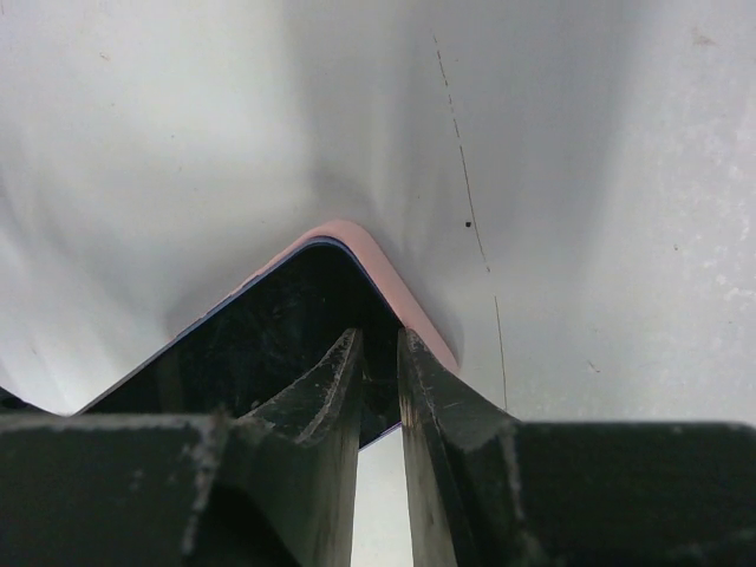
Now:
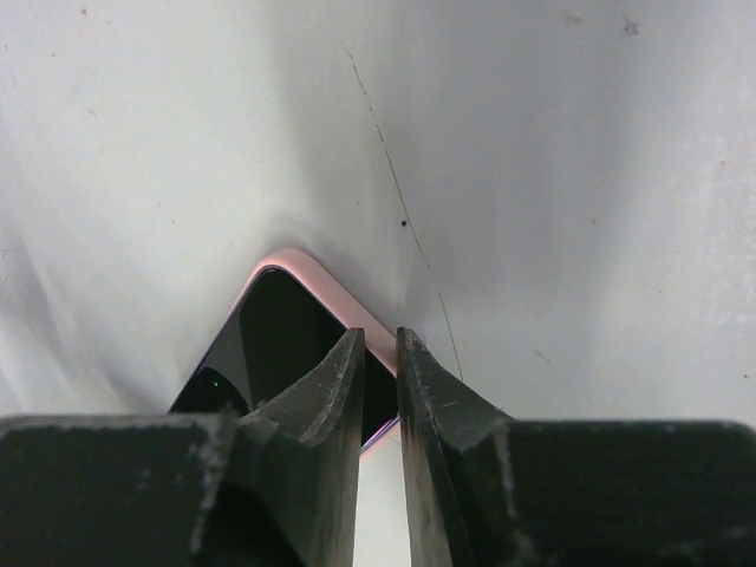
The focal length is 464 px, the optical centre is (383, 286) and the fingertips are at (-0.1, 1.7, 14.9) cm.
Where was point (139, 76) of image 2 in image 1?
[169, 23]
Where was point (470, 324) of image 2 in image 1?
[522, 329]
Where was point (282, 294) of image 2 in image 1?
[329, 269]
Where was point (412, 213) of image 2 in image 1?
[479, 215]
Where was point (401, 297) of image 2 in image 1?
[454, 293]
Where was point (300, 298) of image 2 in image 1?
[350, 274]
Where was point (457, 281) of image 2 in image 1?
[517, 287]
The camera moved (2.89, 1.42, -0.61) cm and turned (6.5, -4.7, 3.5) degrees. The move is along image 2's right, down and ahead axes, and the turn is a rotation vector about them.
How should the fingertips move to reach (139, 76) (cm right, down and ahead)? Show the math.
Same point in image 1: (169, 23)
Lens distortion: small
With the camera's turn undone = (169, 23) rotated by (-6.5, 4.7, -3.5) degrees = (211, 107)
Disparity in x = 211 - 139 = 72 px
Pixels from centre = 211 - 383 = -172 px
Depth = (focal length · move right - pixels from centre · move ahead) / disparity = (464 · 2.89 - (-172) · (-0.61)) / 72 = (1340.96 - 104.92) / 72 = 1236.04 / 72 = 17.2 cm
Right of the camera ≈ -9.2 cm
Down from the camera ≈ -7.9 cm
Offset = (right, down, depth) - fingertips = (-9.2, -7.9, 17.2) - (-0.1, 1.7, 14.9) = (-9.1, -9.6, 2.3) cm
Between the fingers? no
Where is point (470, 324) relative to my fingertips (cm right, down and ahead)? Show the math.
Same point in image 1: (522, 329)
Lens distortion: small
With the camera's turn undone = (522, 329) rotated by (-6.5, 4.7, -3.5) degrees = (571, 375)
Disparity in x = 571 - 470 = 101 px
Pixels from centre = 571 - 383 = 188 px
Depth = (focal length · move right - pixels from centre · move ahead) / disparity = (464 · 2.89 - 188 · (-0.61)) / 101 = (1340.96 - (-114.68)) / 101 = 1455.64 / 101 = 14.4 cm
Right of the camera = (x - centre x) · depth / focal length = (470 - 383) · 14.4 / 464 = 2.7 cm
Down from the camera = (y - centre y) · depth / focal length = (324 - 286) · 14.4 / 464 = 1.2 cm
Offset = (right, down, depth) - fingertips = (2.7, 1.2, 14.4) - (-0.1, 1.7, 14.9) = (2.8, -0.5, -0.5) cm
Between the fingers? maybe
